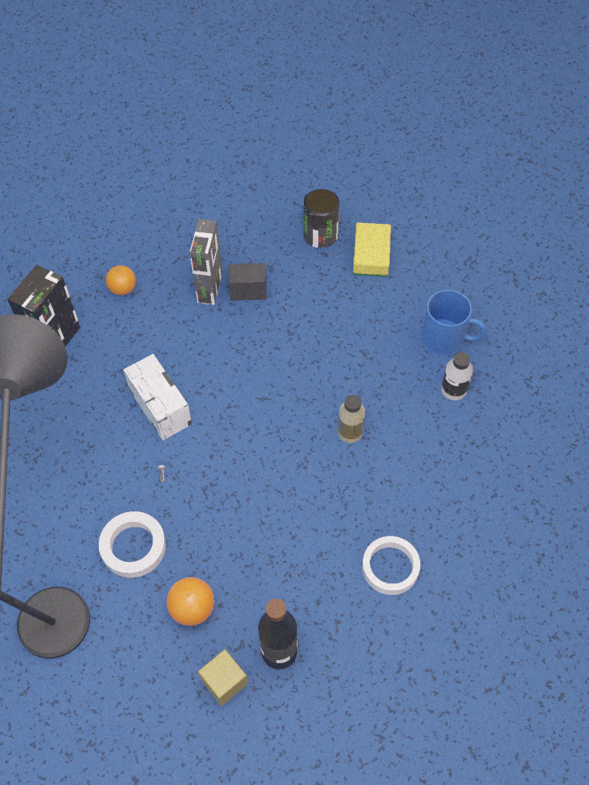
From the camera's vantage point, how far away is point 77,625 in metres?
1.628

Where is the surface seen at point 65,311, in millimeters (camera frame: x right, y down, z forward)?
(-445, -157, 1876)

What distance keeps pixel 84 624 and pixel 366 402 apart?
2.165ft

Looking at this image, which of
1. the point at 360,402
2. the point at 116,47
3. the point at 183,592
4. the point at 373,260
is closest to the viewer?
the point at 183,592

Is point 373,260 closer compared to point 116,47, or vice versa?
point 373,260

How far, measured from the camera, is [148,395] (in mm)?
1785

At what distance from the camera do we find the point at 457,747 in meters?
1.542

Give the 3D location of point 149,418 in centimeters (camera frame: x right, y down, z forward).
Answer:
(-27.7, 5.0, 184.0)

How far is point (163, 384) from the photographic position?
1.797 m

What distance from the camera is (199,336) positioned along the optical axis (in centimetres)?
194.6

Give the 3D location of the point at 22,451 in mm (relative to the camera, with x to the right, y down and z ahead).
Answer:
(-511, 112, 1816)

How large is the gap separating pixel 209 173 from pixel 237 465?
2.408 feet

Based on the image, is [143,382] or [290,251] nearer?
[143,382]

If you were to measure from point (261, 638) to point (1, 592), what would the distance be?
40.3 cm

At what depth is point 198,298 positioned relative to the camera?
1.974m

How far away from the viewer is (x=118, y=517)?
1721mm

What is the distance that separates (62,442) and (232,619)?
1.563 ft

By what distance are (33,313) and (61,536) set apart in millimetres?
411

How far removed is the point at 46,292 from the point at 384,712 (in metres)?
0.957

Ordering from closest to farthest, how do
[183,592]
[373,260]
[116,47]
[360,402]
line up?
[183,592] → [360,402] → [373,260] → [116,47]

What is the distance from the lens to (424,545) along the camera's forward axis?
171.6 centimetres

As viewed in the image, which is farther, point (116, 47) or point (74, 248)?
point (116, 47)

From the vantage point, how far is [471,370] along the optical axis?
5.920ft
